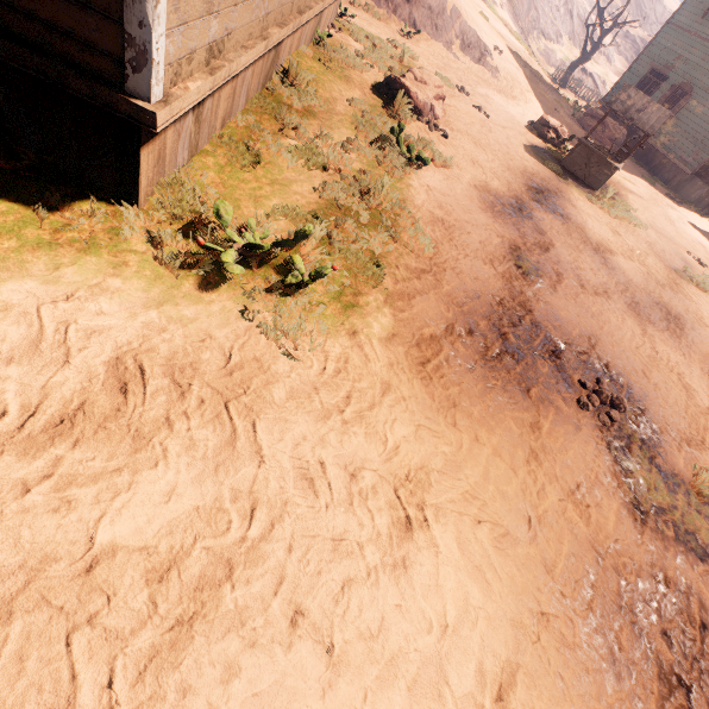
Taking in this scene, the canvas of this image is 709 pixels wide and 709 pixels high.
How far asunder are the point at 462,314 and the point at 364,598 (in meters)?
3.34

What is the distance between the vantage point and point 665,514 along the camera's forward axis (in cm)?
407

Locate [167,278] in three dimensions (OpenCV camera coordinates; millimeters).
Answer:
(-1550, -624, 3097)

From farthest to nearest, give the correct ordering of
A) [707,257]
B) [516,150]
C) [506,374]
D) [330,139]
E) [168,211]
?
1. [707,257]
2. [516,150]
3. [330,139]
4. [506,374]
5. [168,211]

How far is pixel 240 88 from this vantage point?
4986 mm

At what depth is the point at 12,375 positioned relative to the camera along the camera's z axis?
7.26 feet

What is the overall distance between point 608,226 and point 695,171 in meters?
14.3

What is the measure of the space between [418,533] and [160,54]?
3737 mm

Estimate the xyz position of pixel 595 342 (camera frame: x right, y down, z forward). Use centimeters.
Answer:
(358, -19, 578)

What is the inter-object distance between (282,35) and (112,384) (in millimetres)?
5304

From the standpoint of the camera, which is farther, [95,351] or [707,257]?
[707,257]

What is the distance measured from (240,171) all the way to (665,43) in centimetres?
2798

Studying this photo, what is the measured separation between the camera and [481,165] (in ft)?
28.3

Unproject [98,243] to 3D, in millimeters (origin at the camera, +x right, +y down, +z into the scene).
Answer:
(-2071, -898, 3010)

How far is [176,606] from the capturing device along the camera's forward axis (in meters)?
1.93

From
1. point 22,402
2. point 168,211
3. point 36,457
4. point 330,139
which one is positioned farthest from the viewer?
point 330,139

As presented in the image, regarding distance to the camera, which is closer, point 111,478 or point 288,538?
point 111,478

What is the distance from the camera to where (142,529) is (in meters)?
2.05

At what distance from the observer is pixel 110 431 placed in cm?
226

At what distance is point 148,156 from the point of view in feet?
10.5

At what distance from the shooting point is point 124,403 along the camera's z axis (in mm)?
2398

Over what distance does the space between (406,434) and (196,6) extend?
12.0 ft

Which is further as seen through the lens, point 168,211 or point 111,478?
point 168,211
